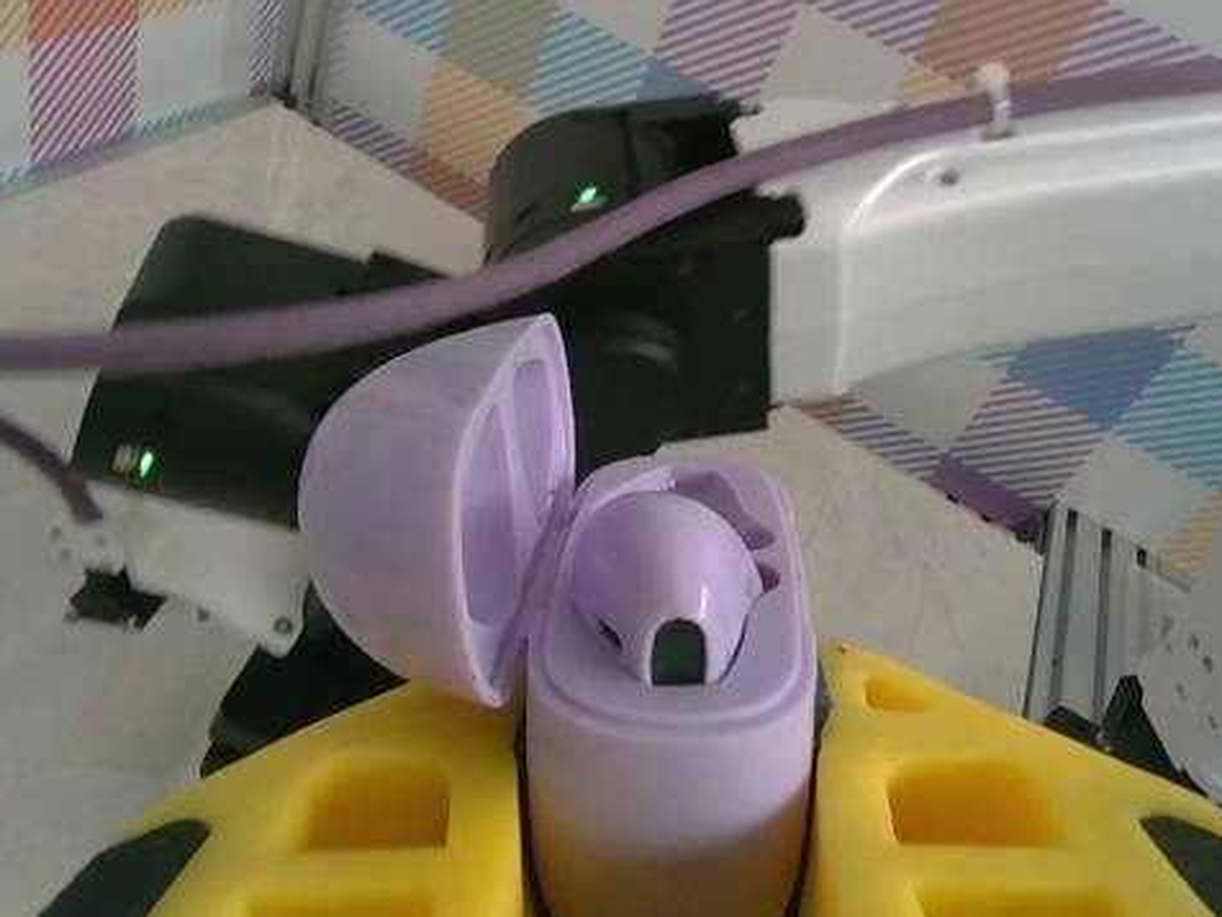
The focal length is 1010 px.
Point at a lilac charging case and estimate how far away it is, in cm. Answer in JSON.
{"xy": [658, 741], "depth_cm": 6.4}
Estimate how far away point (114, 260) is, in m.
0.63
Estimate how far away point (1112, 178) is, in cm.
22.1
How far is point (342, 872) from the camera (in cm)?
6.1
